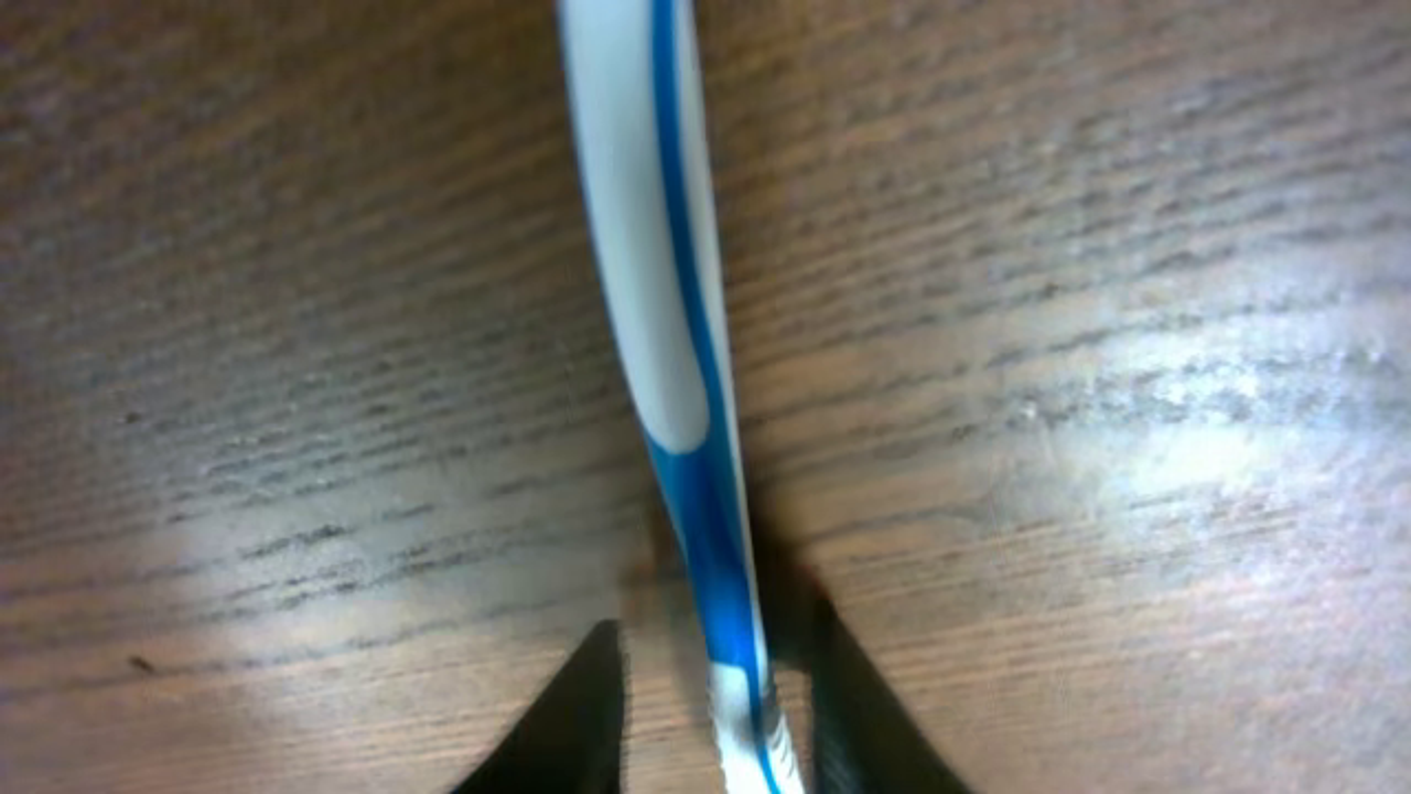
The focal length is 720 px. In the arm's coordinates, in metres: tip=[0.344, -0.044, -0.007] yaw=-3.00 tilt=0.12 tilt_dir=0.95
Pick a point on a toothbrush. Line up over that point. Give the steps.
Toothbrush: pixel (629, 36)
Spot straight below the gripper: (697, 657)
Offset right in the picture: about -0.006 m
Offset up in the picture: about 0.074 m
Picture right, in the arm's axes = (cos(yaw), sin(yaw)) = (cos(-3.00), sin(-3.00)) = (-0.990, -0.141)
Picture up, in the arm's axes = (-sin(yaw), cos(yaw)) = (0.141, -0.990)
Move = offset right * picture right + offset up * picture up = -0.006 * (-0.990, -0.141) + 0.074 * (0.141, -0.990) = (0.016, -0.072) m
Goal = tip + move = (0.344, -0.044) + (0.016, -0.072) = (0.360, -0.116) m
Distance to move = sqrt(0.016^2 + (-0.072)^2) = 0.074 m
Lined up before moving (within 0.02 m)? 0.074 >= 0.02, so no
